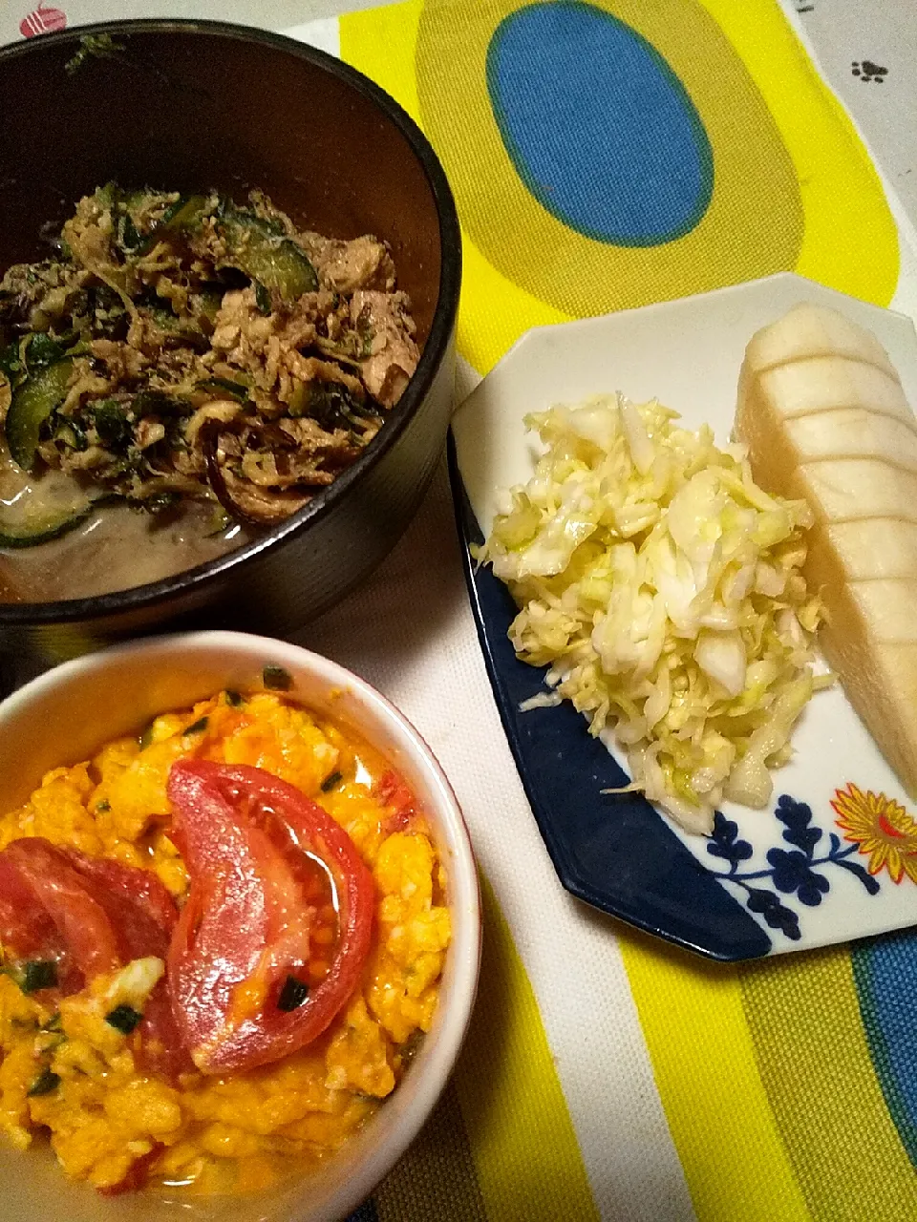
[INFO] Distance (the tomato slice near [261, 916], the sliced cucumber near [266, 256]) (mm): 163
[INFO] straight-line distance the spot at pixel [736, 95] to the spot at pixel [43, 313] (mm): 228
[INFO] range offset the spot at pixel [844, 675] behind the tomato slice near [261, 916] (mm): 73
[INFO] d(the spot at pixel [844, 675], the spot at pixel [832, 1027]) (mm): 87
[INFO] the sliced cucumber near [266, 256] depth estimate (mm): 350
